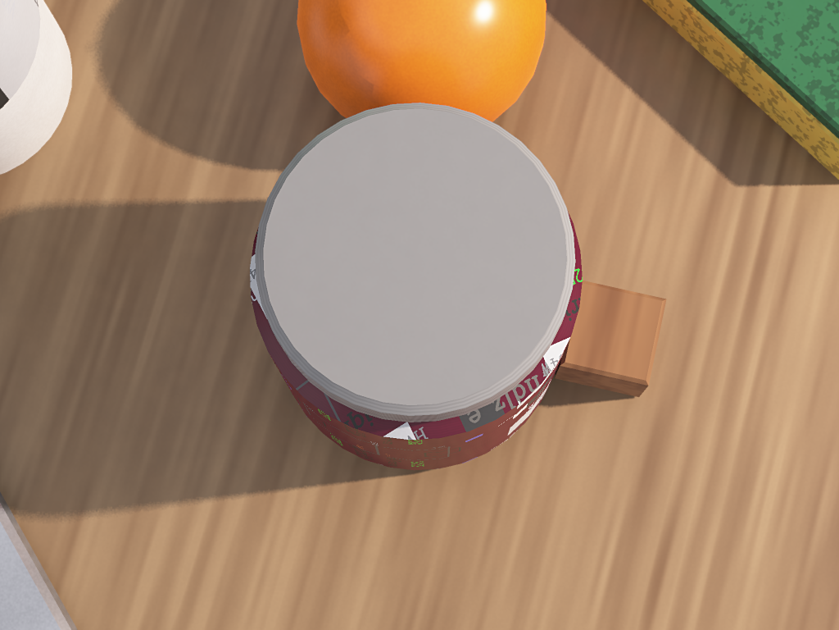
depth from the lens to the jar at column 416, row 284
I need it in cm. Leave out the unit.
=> 37.2
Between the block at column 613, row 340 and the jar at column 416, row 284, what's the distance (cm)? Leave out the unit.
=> 8.7
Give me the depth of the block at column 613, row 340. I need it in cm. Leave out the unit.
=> 44.2
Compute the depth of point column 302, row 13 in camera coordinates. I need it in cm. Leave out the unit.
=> 43.9
